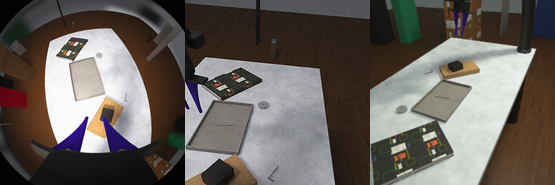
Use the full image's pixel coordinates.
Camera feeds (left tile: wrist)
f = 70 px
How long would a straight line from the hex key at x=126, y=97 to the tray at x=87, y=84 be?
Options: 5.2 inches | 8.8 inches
8.8 inches
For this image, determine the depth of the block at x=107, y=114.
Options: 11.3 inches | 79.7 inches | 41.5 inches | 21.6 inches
11.3 inches
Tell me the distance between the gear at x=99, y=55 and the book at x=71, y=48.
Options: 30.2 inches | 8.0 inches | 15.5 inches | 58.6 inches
8.0 inches
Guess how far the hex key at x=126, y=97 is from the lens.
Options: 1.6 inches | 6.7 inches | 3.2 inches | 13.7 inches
13.7 inches
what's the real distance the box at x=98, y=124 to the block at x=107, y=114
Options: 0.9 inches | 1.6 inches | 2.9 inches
2.9 inches
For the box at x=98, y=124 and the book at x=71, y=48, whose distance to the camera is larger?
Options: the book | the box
the book
